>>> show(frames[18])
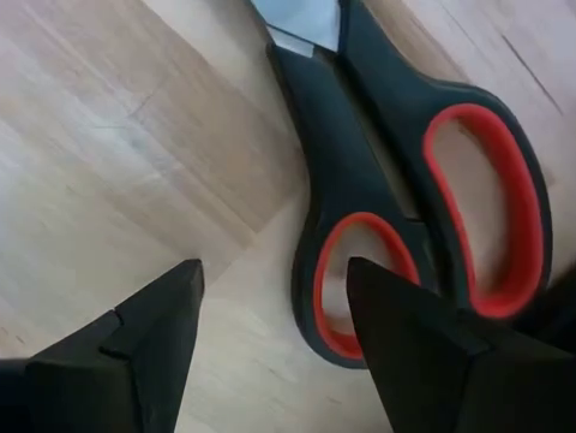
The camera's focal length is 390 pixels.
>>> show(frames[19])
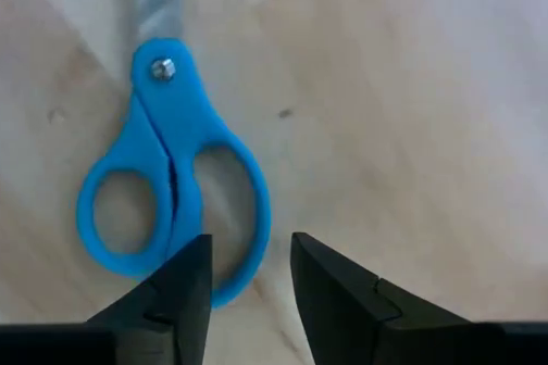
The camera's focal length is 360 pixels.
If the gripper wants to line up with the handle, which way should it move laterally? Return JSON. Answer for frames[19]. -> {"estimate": "left"}
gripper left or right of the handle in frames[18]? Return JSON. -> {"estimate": "left"}
